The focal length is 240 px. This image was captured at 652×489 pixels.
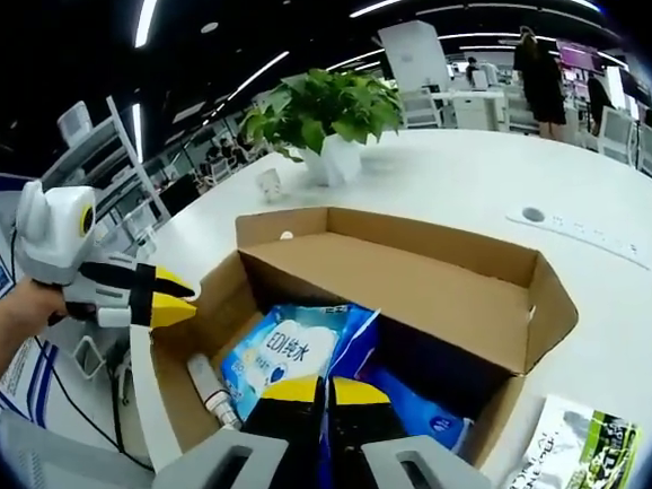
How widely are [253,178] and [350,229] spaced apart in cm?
89.5

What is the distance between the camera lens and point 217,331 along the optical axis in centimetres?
26.3

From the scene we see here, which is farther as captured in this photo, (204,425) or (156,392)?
(156,392)

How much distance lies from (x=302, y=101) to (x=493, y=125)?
2.99 metres

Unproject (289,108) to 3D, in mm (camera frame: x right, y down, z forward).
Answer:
(-77, -294, 453)

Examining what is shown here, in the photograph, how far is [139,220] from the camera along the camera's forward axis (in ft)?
5.20

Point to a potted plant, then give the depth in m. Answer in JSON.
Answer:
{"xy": [324, 110], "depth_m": 0.456}

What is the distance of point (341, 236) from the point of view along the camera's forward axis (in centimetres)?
34.3

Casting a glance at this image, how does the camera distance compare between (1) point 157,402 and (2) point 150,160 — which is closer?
(1) point 157,402

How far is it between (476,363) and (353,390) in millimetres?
66

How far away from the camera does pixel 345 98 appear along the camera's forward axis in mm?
448

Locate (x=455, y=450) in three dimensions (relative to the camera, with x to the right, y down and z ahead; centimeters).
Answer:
(7.7, 11.6, 8.4)

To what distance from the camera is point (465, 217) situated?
32.1 centimetres

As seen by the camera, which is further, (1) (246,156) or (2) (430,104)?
(1) (246,156)

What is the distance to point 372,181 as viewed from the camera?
54.3cm

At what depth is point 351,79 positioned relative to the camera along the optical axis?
1.487 feet

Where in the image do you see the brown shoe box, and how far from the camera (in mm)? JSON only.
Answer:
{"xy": [404, 285], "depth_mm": 177}

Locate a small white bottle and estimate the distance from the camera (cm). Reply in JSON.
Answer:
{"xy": [209, 394], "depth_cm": 18.3}

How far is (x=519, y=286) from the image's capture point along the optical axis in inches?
7.14

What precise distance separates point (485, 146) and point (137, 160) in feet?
7.35
